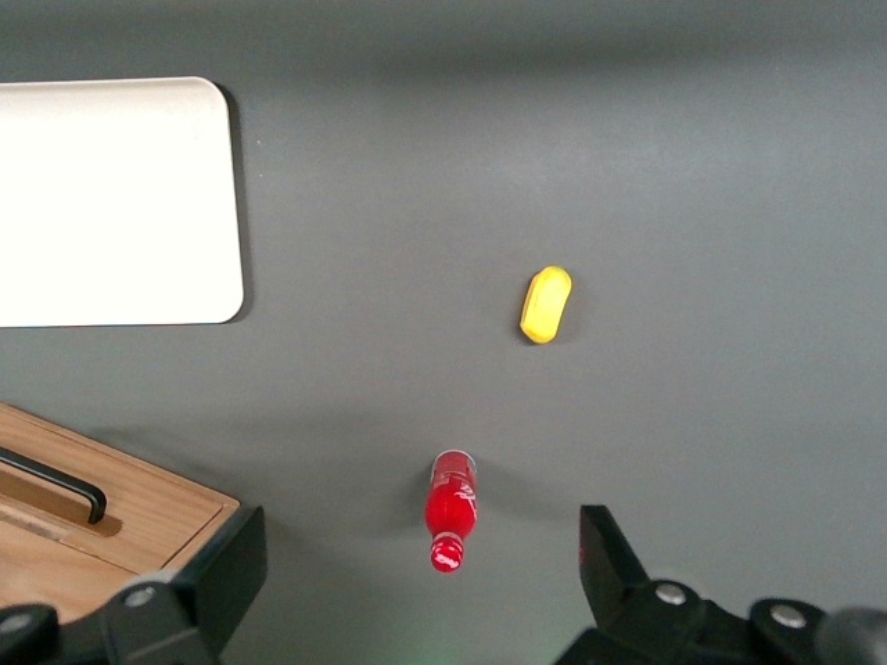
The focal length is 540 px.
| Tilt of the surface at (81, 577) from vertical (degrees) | 10 |
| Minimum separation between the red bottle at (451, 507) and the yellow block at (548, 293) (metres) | 0.155 |
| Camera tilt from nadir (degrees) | 9 |
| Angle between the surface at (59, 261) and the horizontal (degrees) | 0 |
